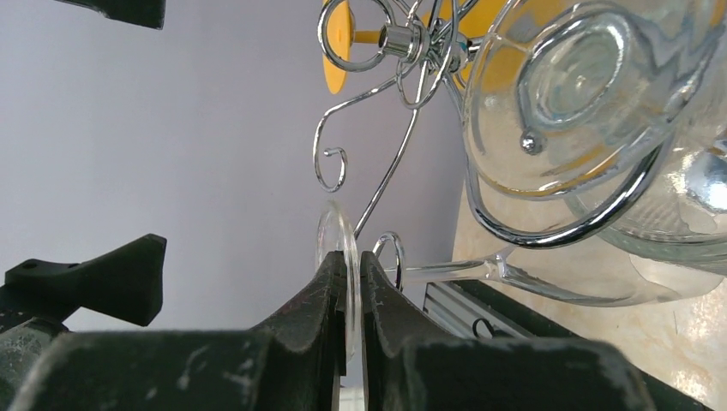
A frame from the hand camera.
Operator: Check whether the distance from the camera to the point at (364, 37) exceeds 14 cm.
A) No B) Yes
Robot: B
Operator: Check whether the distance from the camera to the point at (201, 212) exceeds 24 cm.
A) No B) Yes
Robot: B
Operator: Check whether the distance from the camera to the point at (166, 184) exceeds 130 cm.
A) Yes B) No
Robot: B
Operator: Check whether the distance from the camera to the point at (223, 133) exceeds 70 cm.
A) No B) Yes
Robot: A
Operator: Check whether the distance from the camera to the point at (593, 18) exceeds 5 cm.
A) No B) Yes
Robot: B
